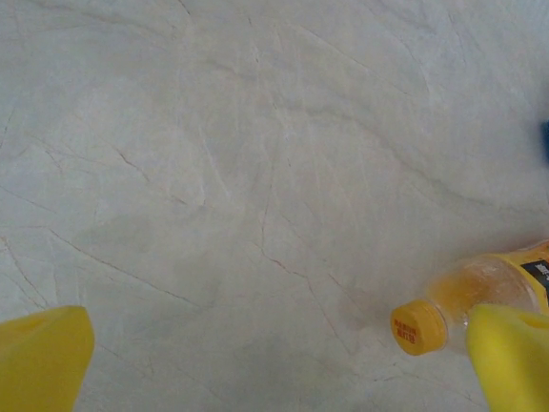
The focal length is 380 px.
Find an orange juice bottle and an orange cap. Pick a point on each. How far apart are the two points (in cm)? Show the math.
Orange juice bottle: pixel (536, 278), depth ≈ 24.0 cm
Orange cap: pixel (417, 323), depth ≈ 21.9 cm
Offset in the image plane ≈ 8.8 cm
Depth offset = 24.0 − 21.9 = 2.1 cm
Distance = √(offset in the image plane² + depth offset²) = √(8.8² + 2.1²) = 9.0 cm
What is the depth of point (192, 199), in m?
0.222
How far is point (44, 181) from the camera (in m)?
0.194
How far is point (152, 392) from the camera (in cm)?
20.0
